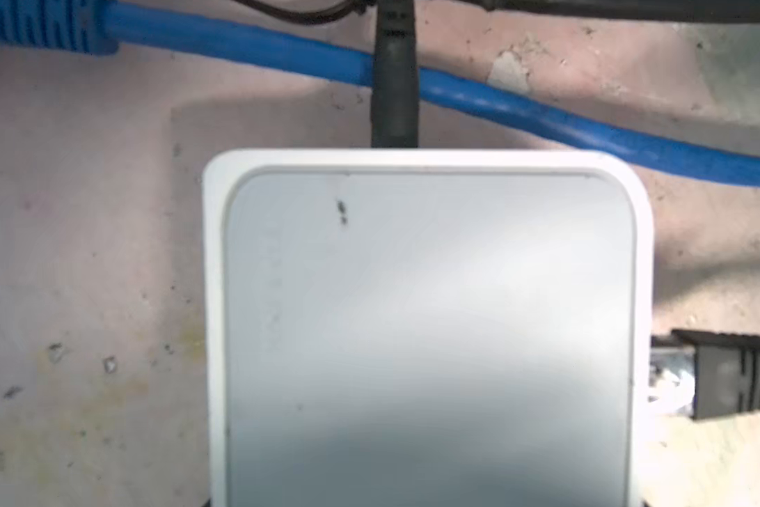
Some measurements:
In which direction, rightward or leftward from the camera, would a sideways sweep of the slim black barrel connector seen at (393,91) bring it into contact with the plug seen at (739,377)? -> rightward
Which side of the plug seen at (739,377), left or right in the camera view, faces away from the slim black barrel connector seen at (393,91)? -> right
